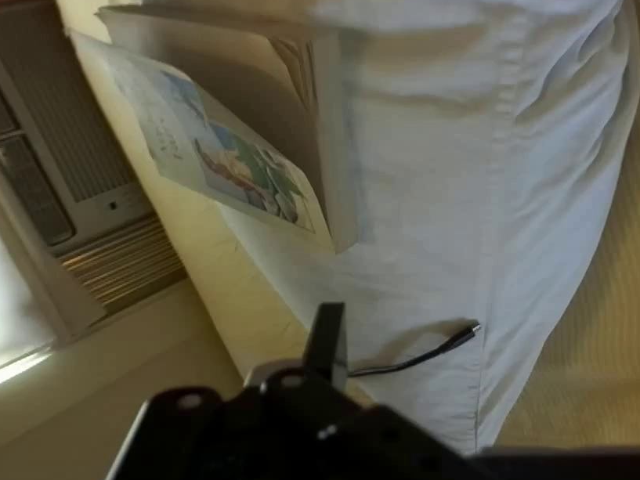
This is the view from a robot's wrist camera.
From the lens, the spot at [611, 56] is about 12.5 in away.
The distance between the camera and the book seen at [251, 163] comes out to 15.0 in.
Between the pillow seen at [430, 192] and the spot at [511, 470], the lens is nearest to the spot at [511, 470].
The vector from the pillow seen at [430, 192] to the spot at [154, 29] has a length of 7.9 in.
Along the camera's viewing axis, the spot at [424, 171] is 13.0 in out.
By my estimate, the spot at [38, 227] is 46.6 in from the camera.
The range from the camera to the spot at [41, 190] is 46.6 in.
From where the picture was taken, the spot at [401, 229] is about 14.0 in away.
